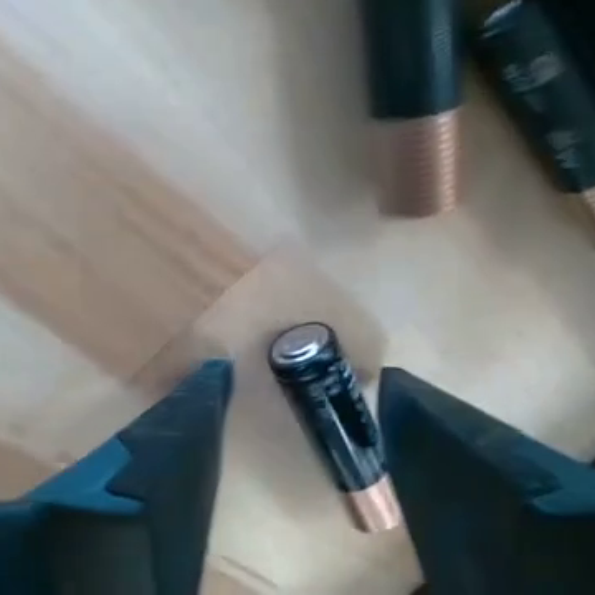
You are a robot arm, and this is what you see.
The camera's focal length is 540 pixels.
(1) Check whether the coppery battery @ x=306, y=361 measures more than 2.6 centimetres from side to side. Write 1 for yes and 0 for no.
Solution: 0
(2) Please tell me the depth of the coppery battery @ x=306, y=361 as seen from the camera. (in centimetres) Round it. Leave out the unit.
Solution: 10
